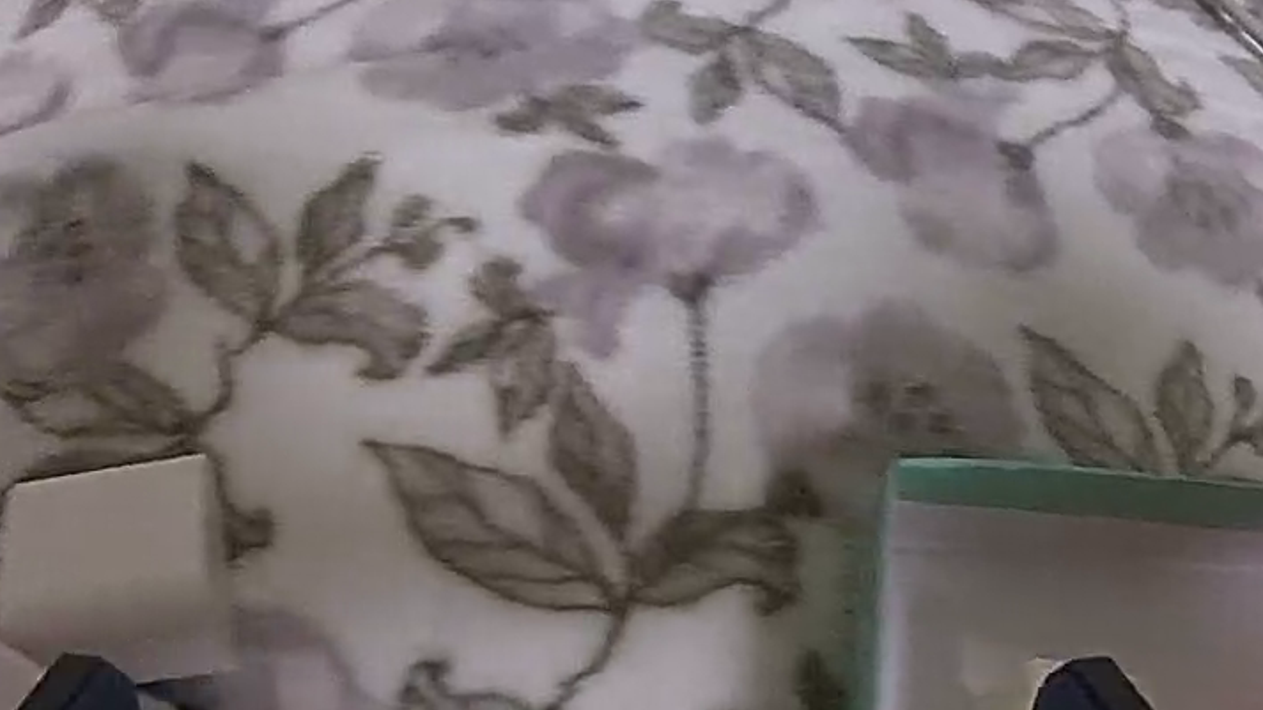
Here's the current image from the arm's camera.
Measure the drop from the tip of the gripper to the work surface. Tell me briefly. The fingertips are 7.7 cm off the work surface.
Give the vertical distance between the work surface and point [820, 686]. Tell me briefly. Measured up from the work surface, point [820, 686] is at 0.0 cm.
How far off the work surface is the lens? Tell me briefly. The lens's height over the work surface is 20.7 cm.
